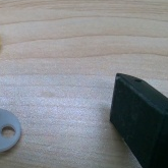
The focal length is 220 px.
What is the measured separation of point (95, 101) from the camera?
4.60 inches

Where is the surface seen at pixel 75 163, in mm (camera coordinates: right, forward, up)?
(-4, 101, -35)

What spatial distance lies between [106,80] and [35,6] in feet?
0.23

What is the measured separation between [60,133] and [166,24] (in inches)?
3.79

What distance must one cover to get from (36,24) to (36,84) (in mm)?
44

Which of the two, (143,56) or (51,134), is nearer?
(51,134)

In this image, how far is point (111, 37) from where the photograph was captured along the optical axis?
139 mm

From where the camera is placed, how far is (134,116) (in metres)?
0.08

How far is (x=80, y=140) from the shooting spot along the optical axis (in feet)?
0.35

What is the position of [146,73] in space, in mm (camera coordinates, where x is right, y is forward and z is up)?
(32, 129, 6)

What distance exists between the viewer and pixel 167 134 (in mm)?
73

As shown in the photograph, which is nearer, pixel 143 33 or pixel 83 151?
pixel 83 151

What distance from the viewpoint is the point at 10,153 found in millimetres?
97

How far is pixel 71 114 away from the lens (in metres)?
0.11

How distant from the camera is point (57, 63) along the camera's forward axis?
12.4 centimetres

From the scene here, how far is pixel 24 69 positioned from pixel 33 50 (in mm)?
14
